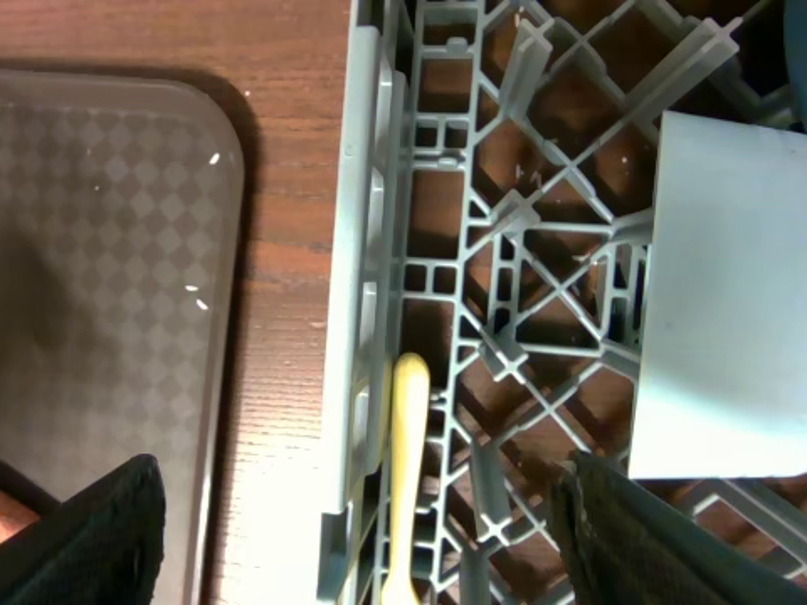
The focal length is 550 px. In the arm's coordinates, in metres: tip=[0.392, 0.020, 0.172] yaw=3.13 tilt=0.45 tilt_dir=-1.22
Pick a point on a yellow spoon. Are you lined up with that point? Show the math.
Yellow spoon: pixel (411, 368)
Where the gripper would land: (410, 377)
Offset right in the picture: about 0.000 m
Offset up in the picture: about 0.003 m
Picture right, in the arm's axes = (cos(yaw), sin(yaw)) = (cos(3.13), sin(3.13)) = (-1.000, 0.012)
Picture up, in the arm's axes = (-sin(yaw), cos(yaw)) = (-0.012, -1.000)
Move = offset right * picture right + offset up * picture up = 0.000 * (-1.000, 0.012) + 0.003 * (-0.012, -1.000) = (0.000, -0.003) m
Target = tip + move = (0.392, 0.020) + (0.000, -0.003) = (0.392, 0.017) m
Length of the move = sqrt(0.000^2 + (-0.003)^2) = 0.003 m
Lined up (within 0.02 m)? 0.003 < 0.02, so yes
